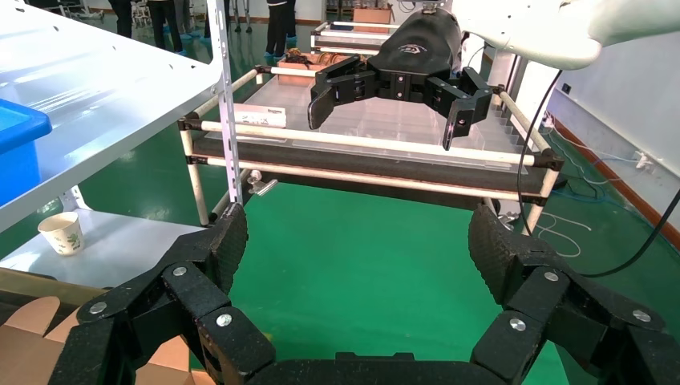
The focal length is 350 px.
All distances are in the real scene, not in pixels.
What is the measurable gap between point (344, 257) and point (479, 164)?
55.2 cm

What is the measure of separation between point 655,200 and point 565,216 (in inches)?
20.30

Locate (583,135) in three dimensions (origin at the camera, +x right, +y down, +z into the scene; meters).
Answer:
(1.954, -0.490, 2.786)

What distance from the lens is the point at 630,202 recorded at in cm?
220.8

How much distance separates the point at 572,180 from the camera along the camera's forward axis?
242.4 cm

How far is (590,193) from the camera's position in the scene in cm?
229.7

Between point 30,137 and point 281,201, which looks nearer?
point 30,137

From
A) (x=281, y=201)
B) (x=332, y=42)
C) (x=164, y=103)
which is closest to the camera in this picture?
(x=164, y=103)

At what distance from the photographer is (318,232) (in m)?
0.67

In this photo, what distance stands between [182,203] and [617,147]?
290.6 cm

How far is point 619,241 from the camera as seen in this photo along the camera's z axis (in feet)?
6.32

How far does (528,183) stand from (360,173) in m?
0.45

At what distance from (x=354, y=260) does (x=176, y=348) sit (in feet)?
1.01

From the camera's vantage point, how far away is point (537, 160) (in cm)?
88.9

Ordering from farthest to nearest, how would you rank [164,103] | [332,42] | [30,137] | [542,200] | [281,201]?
1. [332,42]
2. [542,200]
3. [281,201]
4. [164,103]
5. [30,137]

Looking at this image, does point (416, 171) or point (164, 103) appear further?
point (416, 171)

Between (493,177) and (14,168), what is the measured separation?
0.94 meters

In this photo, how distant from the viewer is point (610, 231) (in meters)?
1.99

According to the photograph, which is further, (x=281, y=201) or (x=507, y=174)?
(x=507, y=174)

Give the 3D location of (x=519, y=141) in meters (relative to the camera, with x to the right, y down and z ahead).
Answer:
(0.552, -0.171, 1.075)

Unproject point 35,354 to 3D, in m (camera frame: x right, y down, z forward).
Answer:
(-0.327, 0.169, 0.372)

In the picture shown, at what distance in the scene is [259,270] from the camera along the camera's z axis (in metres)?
0.58

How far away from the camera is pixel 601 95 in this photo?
2.61 meters
